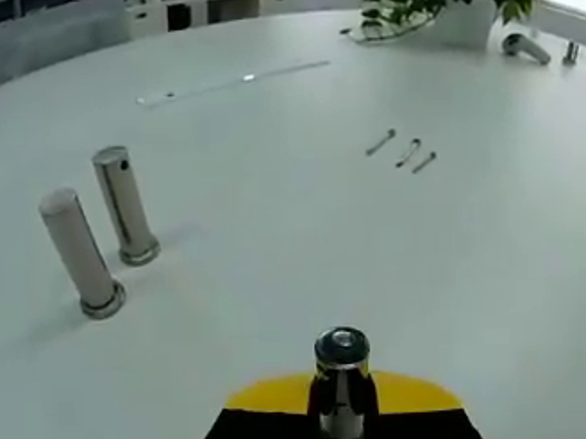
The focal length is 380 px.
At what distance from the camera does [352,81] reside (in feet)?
1.537

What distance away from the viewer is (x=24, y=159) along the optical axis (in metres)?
0.321

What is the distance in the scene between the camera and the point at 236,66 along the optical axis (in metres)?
0.536

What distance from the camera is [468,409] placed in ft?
0.416

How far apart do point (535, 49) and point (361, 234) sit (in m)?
0.799

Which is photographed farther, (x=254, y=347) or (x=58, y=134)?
(x=58, y=134)

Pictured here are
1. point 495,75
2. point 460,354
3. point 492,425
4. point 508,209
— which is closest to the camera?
point 492,425

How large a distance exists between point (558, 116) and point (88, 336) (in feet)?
1.774

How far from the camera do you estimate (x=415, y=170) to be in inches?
10.90

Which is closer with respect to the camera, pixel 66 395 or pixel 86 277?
pixel 66 395

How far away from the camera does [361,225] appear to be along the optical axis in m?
0.226

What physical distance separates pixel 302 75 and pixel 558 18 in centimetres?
212.9

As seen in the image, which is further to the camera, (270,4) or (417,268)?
(270,4)

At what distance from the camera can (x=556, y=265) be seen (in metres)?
0.187

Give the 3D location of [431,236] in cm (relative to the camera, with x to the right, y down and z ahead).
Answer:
(8.2, 1.0, 21.4)

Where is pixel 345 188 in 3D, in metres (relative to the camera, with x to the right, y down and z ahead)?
(0.036, -0.022, 0.259)

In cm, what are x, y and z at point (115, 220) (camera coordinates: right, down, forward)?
(-9.6, 0.1, 18.8)

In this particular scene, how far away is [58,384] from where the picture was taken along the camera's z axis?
138 millimetres

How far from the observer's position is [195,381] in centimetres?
14.5

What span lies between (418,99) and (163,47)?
587 millimetres

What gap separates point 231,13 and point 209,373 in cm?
369.3

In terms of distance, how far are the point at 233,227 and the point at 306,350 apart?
0.096m

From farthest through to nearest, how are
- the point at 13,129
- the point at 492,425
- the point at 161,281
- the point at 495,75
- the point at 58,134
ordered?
the point at 495,75 > the point at 13,129 > the point at 58,134 > the point at 161,281 > the point at 492,425
